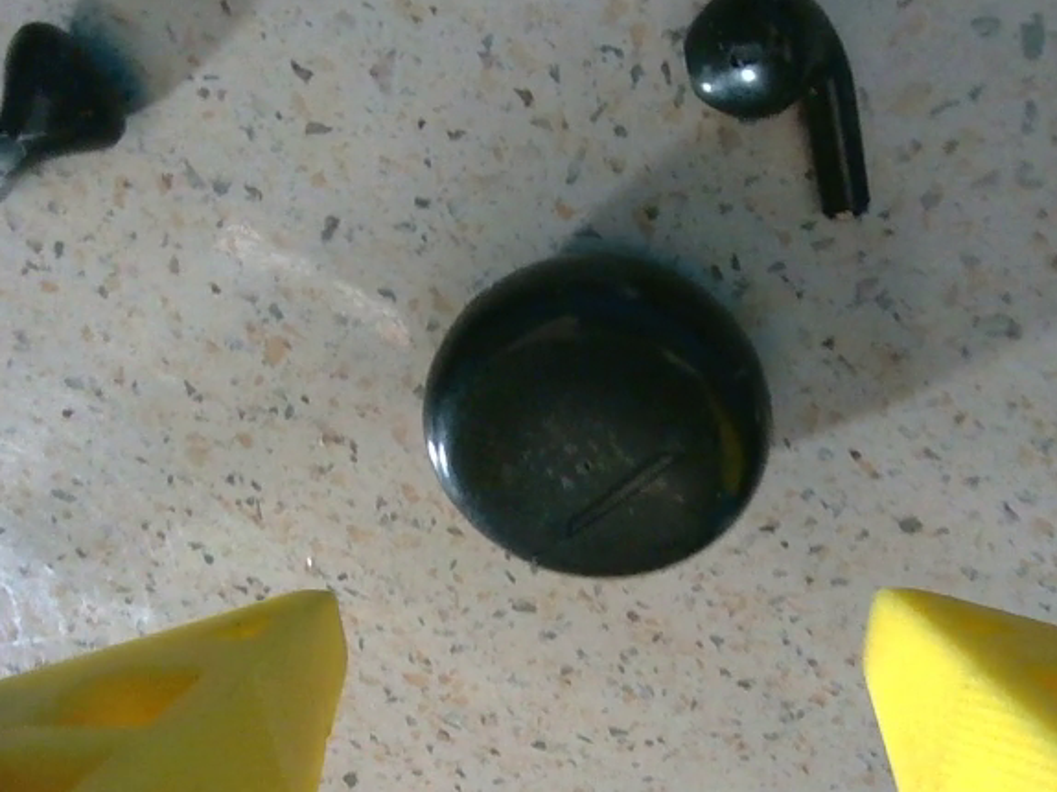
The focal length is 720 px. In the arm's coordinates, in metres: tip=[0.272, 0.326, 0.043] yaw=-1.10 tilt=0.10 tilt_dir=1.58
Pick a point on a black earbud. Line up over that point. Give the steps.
Black earbud: at (763, 46)
Spot straight below the gripper: (610, 557)
Gap right in the picture ~ 0.017 m
Gap up in the picture ~ 0.067 m
Picture right, in the arm's axes = (cos(yaw), sin(yaw)) = (cos(-1.10), sin(-1.10)) = (0.454, -0.891)
Picture up, in the arm's axes = (-sin(yaw), cos(yaw)) = (0.891, 0.454)
Move = gap right * picture right + gap up * picture up = 0.017 * (0.454, -0.891) + 0.067 * (0.891, 0.454) = (0.067, 0.015) m
New position = tip + move = (0.272, 0.326) + (0.067, 0.015) = (0.339, 0.341) m
Length of the move = sqrt(0.067**2 + 0.015**2) = 0.069 m
Lined up before the move (within 0.02 m)? 0.069 >= 0.02, so no
